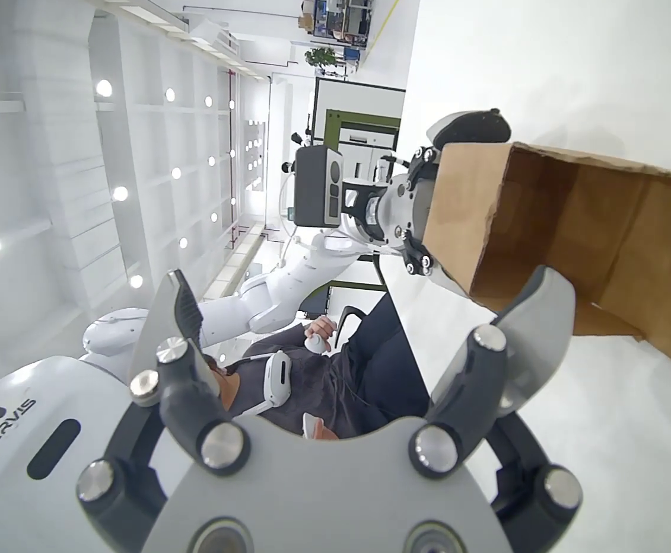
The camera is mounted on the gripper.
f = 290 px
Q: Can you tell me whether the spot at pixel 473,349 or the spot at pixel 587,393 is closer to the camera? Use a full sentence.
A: Of the spot at pixel 473,349 and the spot at pixel 587,393, the lower depth value goes to the spot at pixel 473,349.
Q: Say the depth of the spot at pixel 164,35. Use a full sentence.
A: In this image, the depth of the spot at pixel 164,35 is roughly 3.814 m.
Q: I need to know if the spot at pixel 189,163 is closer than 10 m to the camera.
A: yes
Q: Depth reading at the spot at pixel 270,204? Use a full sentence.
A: Measured from the camera, the spot at pixel 270,204 is 6.168 m away.
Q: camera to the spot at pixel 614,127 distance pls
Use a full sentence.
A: Relative to the camera, the spot at pixel 614,127 sits at a depth of 0.134 m.
